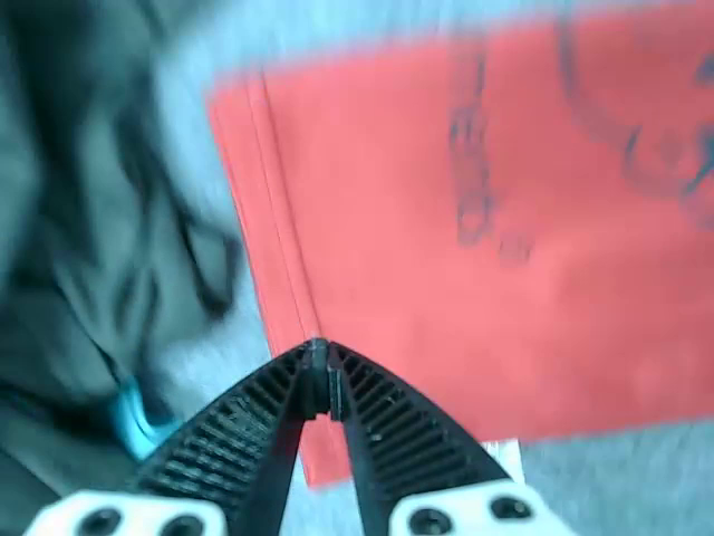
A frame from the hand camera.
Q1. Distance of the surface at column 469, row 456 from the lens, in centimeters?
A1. 8.7 centimeters.

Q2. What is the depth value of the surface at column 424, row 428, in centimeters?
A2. 9.4 centimeters.

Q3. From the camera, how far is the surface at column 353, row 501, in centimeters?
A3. 21.8 centimeters.

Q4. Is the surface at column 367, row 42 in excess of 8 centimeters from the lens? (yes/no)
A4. Yes.

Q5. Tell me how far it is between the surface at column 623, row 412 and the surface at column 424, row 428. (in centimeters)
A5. 14.7 centimeters.

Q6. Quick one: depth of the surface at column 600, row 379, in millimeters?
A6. 199 millimeters.

